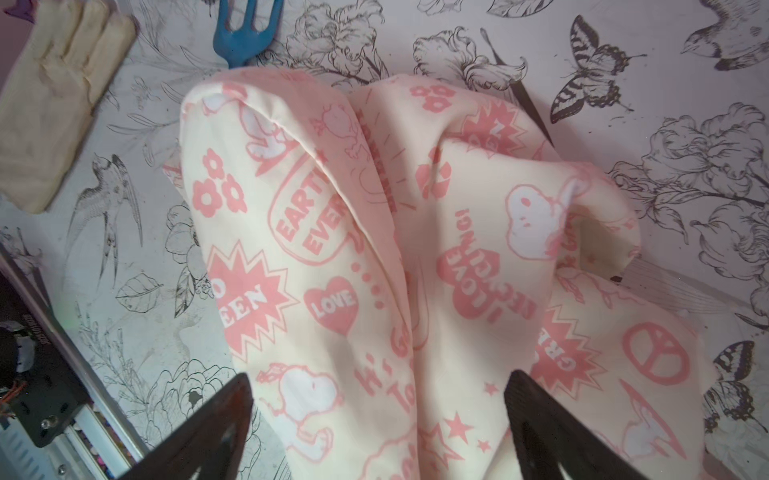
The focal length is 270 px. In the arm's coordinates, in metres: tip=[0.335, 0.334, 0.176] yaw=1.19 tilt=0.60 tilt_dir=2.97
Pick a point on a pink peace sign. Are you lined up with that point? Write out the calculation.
Pink peace sign: at (655, 352)
Spot straight below the gripper: (387, 365)
Error right in the picture ≈ 0.149 m
Error up in the picture ≈ -0.005 m (measured parallel to the ground, though from here the point appears above the landing spot)
Picture right, in the arm's axes = (cos(yaw), sin(yaw)) = (cos(1.19), sin(1.19)) = (0.372, 0.928)
Picture up, in the arm's axes = (-sin(yaw), cos(yaw)) = (-0.928, 0.372)
Move = error right * picture right + error up * picture up = 0.149 * (0.372, 0.928) + (-0.005) * (-0.928, 0.372) = (0.060, 0.136) m
Target = tip + move = (0.335, 0.334) + (0.060, 0.136) = (0.395, 0.470) m
Length of the move = sqrt(0.060^2 + 0.136^2) = 0.149 m
Lined up (within 0.02 m)? 0.149 >= 0.02, so no
